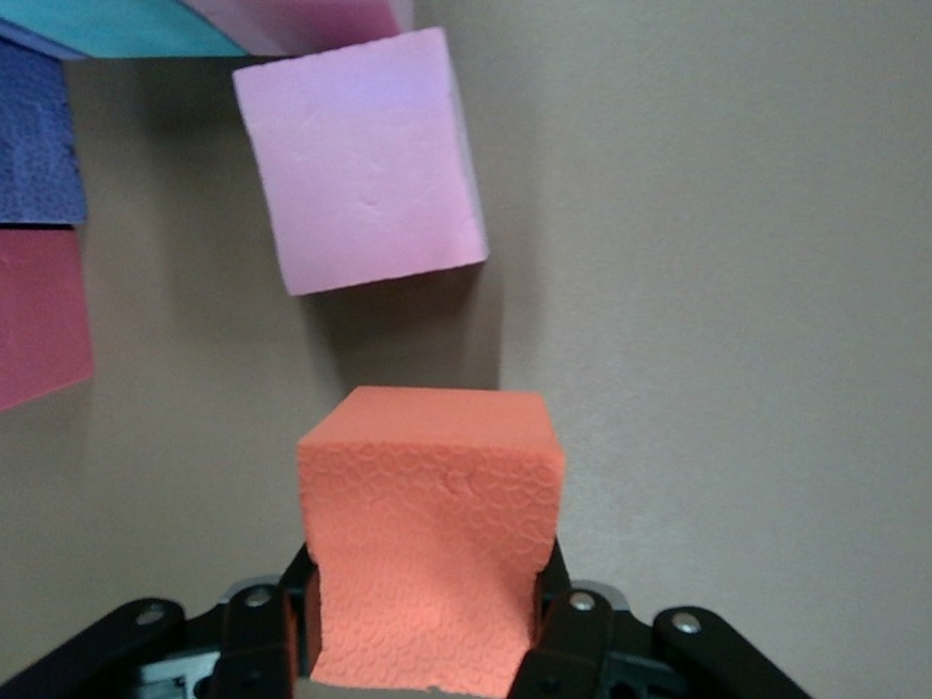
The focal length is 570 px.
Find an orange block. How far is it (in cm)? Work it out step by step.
Pixel: (431, 484)
Opposite edges: (306, 535), (551, 546)
Size in pixels = √((551 - 306)² + (546 - 535)²) = 245 px
True size ≈ 5.4 cm
Depth = focal length × true size / size in pixels = 570 × 5.4 / 245 = 12.6 cm
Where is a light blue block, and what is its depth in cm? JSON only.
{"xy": [95, 28], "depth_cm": 17.5}
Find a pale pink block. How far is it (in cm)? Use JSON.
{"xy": [270, 28], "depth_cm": 17.5}
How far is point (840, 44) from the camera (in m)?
0.20
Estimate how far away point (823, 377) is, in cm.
22.3
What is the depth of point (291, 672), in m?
0.09
